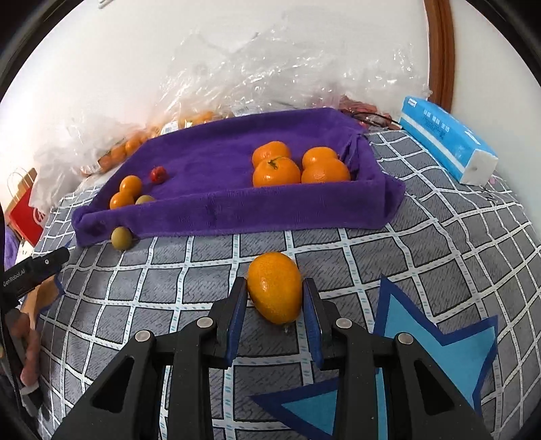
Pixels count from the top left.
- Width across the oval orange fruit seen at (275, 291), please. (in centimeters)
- roughly 3.0 cm
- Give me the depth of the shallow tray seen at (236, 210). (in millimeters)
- It's roughly 158 mm from the lens.
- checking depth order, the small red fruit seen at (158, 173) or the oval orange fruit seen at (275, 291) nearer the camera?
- The oval orange fruit is the nearer one.
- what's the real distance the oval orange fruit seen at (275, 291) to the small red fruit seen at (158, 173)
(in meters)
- Close to 0.228 m.
